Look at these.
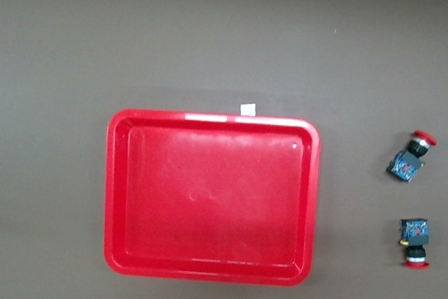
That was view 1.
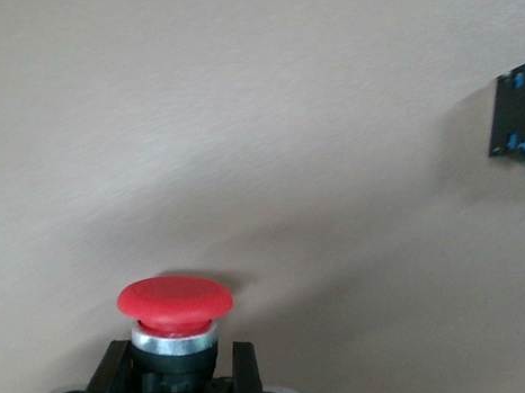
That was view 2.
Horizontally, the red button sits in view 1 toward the right.
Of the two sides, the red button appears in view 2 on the left.
